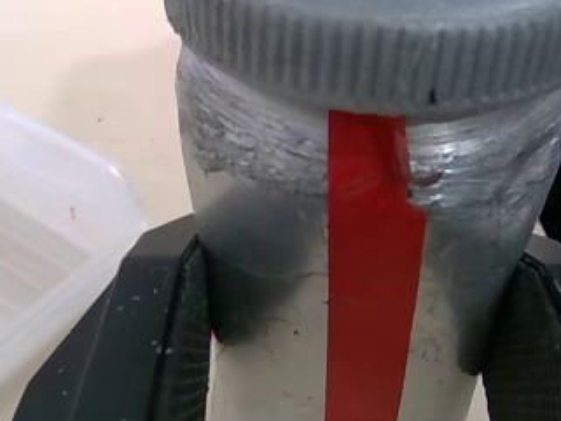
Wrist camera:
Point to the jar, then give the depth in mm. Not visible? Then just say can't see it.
<338, 351>, 78 mm

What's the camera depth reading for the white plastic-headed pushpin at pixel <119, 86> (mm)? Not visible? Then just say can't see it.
can't see it

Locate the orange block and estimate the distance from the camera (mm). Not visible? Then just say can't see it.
can't see it

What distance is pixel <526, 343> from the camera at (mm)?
About 78 mm.

